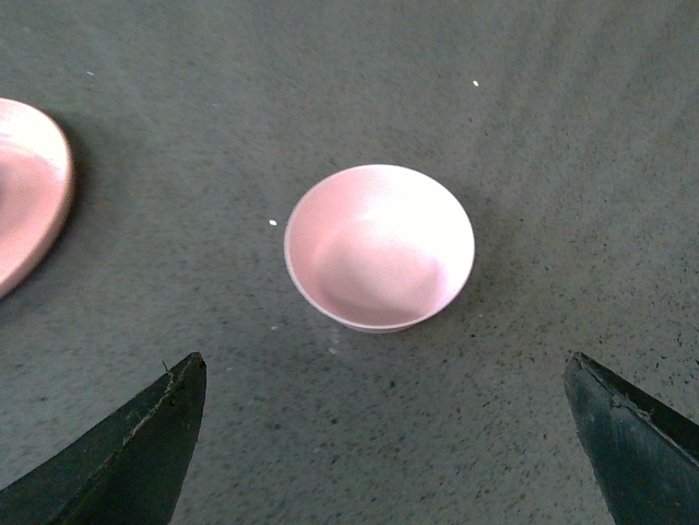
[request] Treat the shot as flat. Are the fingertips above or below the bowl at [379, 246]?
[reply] The fingertips appear below the bowl at [379, 246] in the shot.
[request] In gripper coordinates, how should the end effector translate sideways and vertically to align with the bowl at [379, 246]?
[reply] The sideways and vertical offset from the gripper's axis to the bowl at [379, 246] is 0.014 m right and 0.082 m down.
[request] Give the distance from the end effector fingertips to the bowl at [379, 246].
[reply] Measured from the fingertips, the bowl at [379, 246] is 0.233 m away.
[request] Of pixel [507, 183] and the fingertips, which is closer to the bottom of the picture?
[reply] The fingertips are nearer the bottom of the picture than pixel [507, 183].
